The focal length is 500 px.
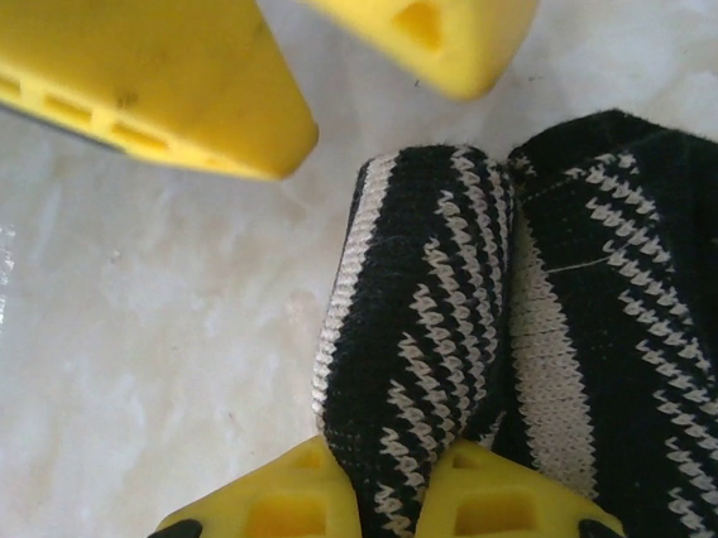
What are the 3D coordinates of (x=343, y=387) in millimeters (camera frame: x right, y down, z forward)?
(-2, 18, 77)

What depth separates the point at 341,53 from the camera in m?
0.151

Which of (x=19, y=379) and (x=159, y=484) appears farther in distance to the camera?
(x=19, y=379)

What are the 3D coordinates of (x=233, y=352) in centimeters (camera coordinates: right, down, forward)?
(-3.4, 2.2, 13.3)

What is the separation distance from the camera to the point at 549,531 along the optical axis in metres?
0.060

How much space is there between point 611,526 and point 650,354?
0.026m

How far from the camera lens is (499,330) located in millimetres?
81

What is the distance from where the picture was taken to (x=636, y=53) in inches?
4.66

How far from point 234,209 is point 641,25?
11.6 centimetres

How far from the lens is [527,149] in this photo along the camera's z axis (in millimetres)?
88

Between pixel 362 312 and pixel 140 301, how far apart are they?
0.097m

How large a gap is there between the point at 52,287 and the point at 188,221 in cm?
5.6

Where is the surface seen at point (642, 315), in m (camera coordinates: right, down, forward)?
(0.044, 0.007, 0.076)

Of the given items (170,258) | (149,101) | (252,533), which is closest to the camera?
(252,533)

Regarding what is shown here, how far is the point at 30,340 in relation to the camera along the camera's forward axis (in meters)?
0.162

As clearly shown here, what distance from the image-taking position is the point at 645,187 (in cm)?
8.0

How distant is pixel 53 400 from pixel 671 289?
0.164m

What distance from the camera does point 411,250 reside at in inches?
3.07

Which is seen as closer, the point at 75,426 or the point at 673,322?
the point at 673,322

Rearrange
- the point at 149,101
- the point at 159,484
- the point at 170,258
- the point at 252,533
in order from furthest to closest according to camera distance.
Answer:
the point at 170,258, the point at 159,484, the point at 149,101, the point at 252,533

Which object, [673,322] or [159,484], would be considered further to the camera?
[159,484]

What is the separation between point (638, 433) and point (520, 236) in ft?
0.119

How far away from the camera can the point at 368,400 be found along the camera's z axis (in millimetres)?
74
